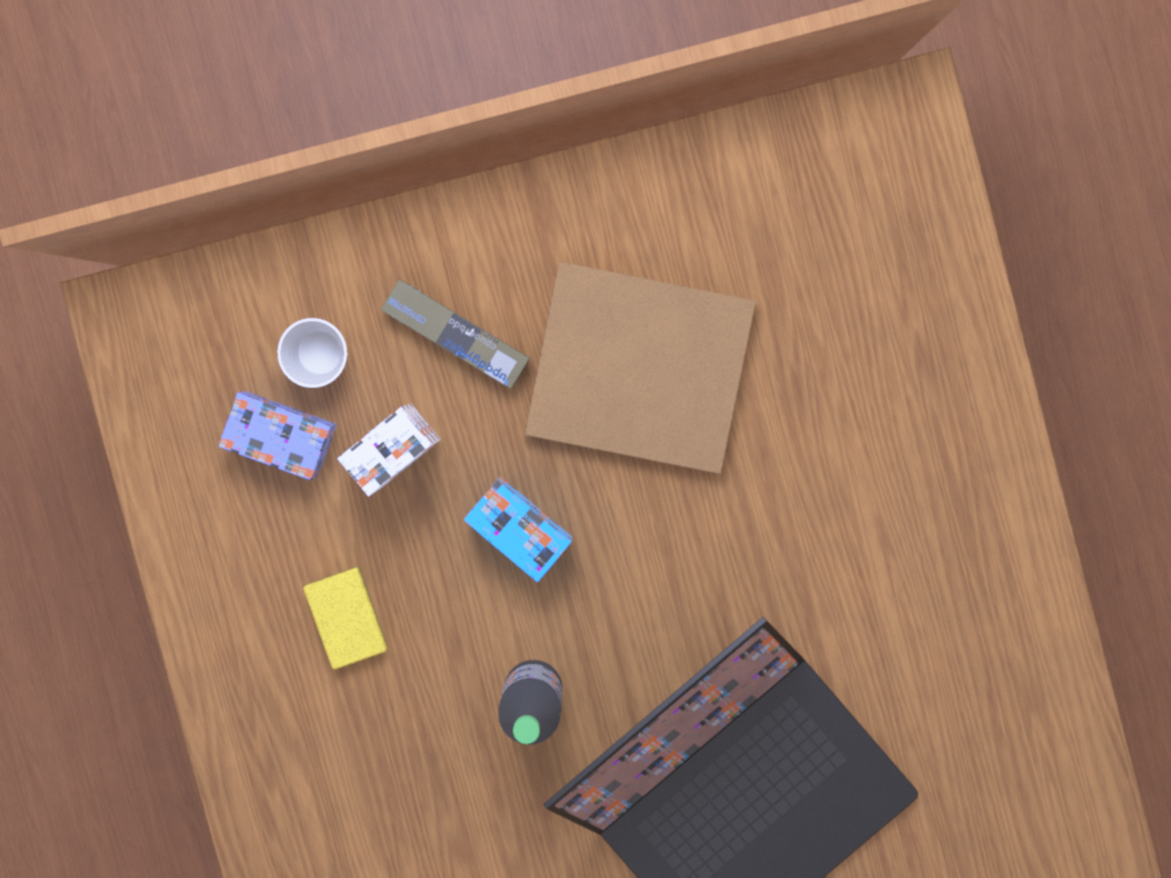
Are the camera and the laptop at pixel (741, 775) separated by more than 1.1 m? yes
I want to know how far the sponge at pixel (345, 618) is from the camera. Its depth is about 2.7 m.
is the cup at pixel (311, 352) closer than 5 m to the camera yes
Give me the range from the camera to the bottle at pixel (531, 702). Roughly 2.5 m.
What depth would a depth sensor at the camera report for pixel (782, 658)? 2.7 m or so.
